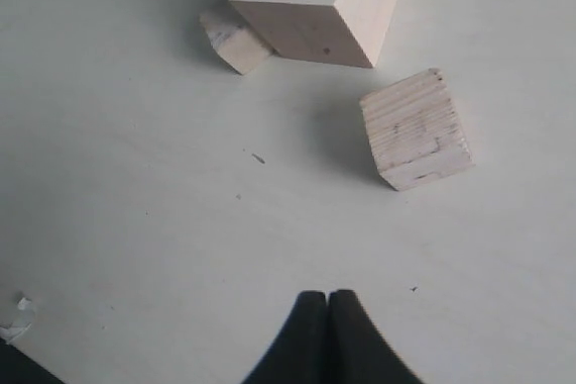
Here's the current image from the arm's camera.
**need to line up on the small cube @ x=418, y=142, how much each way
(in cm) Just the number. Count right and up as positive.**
[5.5, 0.1]

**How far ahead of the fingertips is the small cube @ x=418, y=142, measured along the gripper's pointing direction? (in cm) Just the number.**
16.9

